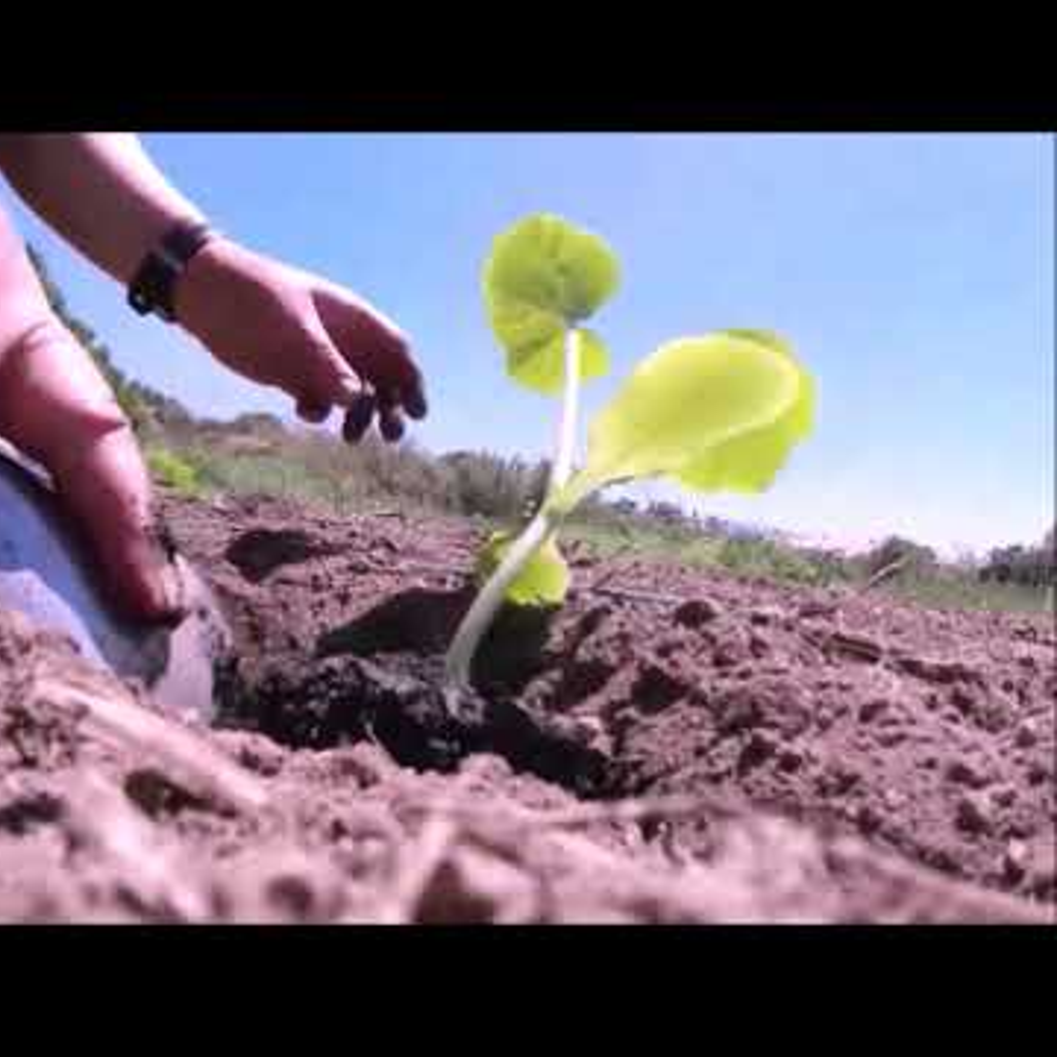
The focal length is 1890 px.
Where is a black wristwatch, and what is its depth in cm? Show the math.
Pixel: (165, 268)
Endpoints: (139, 312), (198, 224)
Apparent size = sqrt((198 - 139)^2 + (312 - 224)^2) = 106 px
Real size: about 6.0 cm
Depth = focal length * real size / apparent size = 1890 * 6.0 / 106 = 107.0 cm
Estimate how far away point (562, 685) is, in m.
1.04
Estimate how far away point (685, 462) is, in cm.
103.3
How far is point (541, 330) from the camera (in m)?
1.13
